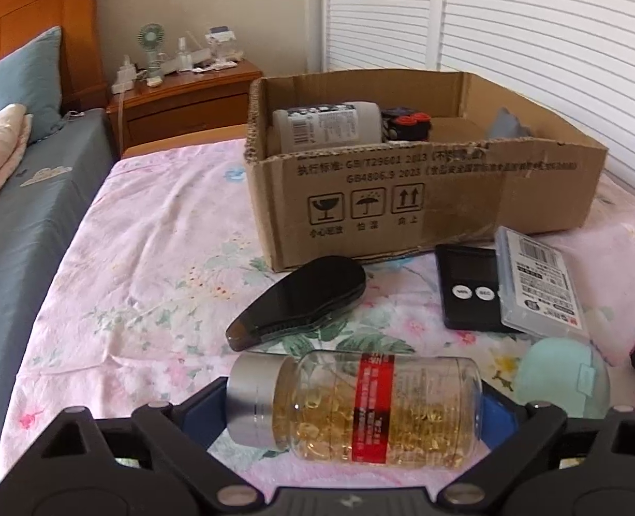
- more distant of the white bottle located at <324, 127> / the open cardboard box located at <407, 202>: white bottle
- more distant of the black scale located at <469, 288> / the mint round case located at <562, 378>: black scale
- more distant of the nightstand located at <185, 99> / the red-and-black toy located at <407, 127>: nightstand
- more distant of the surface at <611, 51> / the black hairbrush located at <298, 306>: surface at <611, 51>
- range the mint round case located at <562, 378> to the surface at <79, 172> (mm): 862
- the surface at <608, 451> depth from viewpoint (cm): 5.7
